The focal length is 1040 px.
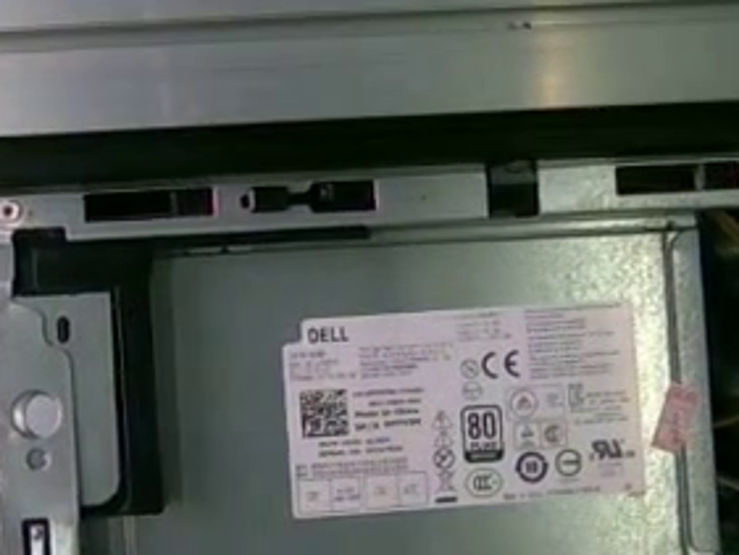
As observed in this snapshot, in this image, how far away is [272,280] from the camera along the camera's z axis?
0.224 metres

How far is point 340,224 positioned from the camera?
0.718 ft

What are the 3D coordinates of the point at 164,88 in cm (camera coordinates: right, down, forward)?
(-7.6, -7.0, 38.0)

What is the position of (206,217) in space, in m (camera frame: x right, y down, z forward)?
(-0.034, -0.013, 0.213)

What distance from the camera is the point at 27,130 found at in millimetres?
369

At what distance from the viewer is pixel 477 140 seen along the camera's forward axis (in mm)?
223

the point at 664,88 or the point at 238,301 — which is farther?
the point at 664,88

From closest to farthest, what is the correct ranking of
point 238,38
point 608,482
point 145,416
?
point 145,416 → point 608,482 → point 238,38

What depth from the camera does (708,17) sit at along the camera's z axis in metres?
0.422

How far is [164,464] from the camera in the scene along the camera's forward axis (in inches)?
8.57

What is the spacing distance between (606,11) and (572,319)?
0.214 meters

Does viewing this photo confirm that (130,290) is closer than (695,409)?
Yes

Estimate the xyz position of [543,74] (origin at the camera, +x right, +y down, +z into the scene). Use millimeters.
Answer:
(63, -76, 408)

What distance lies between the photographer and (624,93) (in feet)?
1.358

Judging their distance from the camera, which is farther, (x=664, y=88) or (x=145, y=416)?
(x=664, y=88)

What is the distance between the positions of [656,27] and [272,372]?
0.259 meters

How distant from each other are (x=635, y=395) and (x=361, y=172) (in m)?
0.078

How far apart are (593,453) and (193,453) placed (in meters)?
0.087

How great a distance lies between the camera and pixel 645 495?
23.8cm

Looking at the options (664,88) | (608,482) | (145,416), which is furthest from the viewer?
(664,88)

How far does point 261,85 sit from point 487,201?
0.601ft

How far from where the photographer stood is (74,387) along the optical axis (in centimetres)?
20.4
